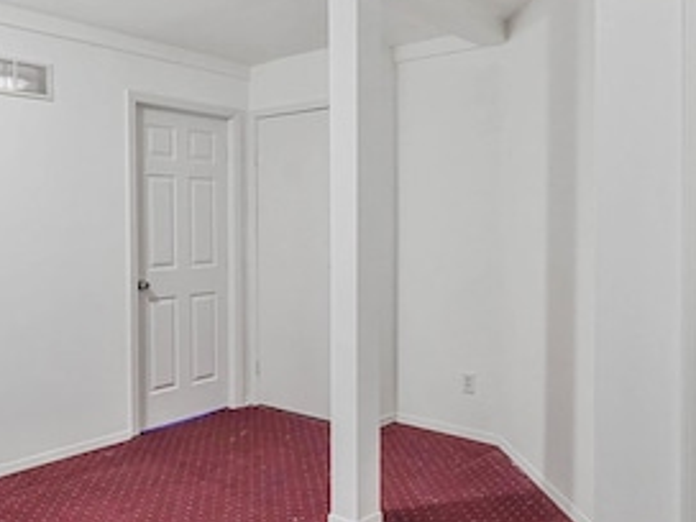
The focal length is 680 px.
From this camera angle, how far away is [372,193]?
107 inches

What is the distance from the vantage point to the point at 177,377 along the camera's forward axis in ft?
14.3

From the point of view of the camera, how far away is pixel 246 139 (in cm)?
466

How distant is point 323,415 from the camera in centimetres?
441

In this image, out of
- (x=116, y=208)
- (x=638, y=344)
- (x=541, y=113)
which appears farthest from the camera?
(x=116, y=208)

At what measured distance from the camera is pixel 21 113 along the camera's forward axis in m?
3.46

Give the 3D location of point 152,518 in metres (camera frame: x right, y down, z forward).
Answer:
(-0.81, 1.07, 2.95)

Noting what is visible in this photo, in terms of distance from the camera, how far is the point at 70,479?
343 cm

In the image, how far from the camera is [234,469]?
11.5 feet

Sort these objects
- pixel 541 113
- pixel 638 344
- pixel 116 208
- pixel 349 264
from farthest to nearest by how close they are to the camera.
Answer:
1. pixel 116 208
2. pixel 541 113
3. pixel 349 264
4. pixel 638 344

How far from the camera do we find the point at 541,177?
3242 mm

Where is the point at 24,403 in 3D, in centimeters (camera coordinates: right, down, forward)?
(-164, 71, 356)

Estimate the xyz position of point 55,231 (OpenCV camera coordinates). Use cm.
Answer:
(-154, -17, 364)

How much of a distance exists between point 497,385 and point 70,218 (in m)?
2.50

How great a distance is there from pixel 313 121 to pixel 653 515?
131 inches

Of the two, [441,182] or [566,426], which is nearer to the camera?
[566,426]

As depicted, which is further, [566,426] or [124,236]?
[124,236]

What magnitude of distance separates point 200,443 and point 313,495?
3.38 ft

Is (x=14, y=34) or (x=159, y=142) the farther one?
(x=159, y=142)

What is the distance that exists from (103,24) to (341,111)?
5.83ft

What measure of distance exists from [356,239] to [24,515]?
1.86m

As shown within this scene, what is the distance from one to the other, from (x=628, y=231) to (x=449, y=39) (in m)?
2.59

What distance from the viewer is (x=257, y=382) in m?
4.78
